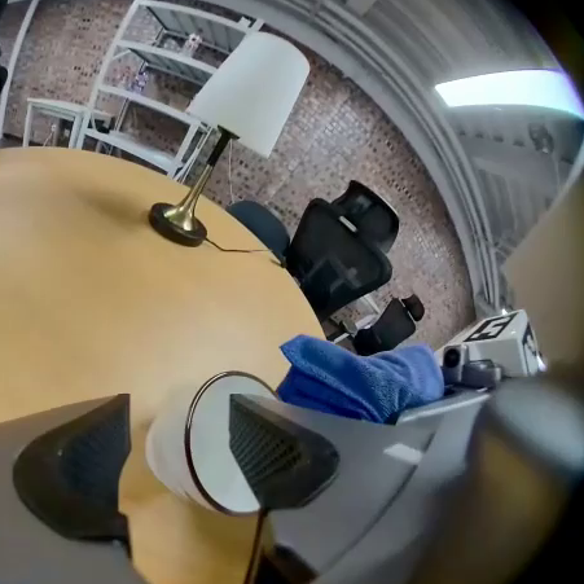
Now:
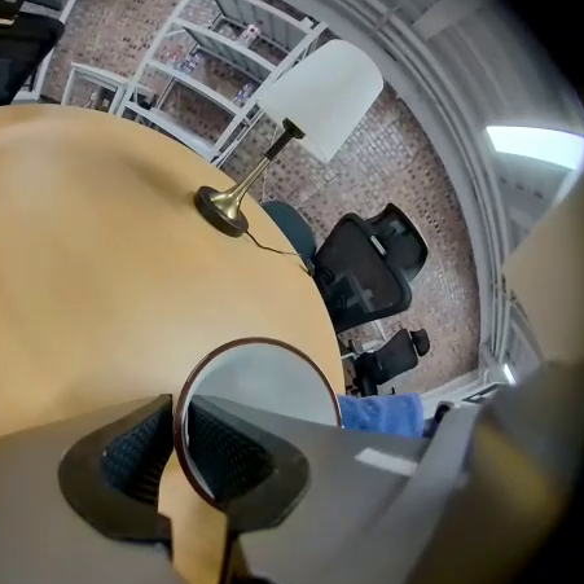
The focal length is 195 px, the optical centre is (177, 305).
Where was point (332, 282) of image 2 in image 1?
[311, 269]
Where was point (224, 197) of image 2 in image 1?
[176, 211]
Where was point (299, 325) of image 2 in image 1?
[277, 320]
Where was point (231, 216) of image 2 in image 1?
[187, 228]
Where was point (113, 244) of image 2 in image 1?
[70, 278]
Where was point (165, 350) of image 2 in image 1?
[128, 369]
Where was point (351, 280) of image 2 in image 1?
[333, 262]
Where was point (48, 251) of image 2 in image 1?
[11, 296]
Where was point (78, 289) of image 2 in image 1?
[40, 326]
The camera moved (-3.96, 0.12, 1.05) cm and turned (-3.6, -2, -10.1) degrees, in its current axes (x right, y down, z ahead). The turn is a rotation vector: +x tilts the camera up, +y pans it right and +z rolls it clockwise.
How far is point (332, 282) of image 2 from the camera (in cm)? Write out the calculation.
In image 1: (311, 269)
Lens distortion: too large to triangulate
Estimated depth ≈ 79.3 cm
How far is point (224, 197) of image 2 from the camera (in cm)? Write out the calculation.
In image 1: (176, 211)
Lens distortion: too large to triangulate
Estimated depth ≈ 34.6 cm
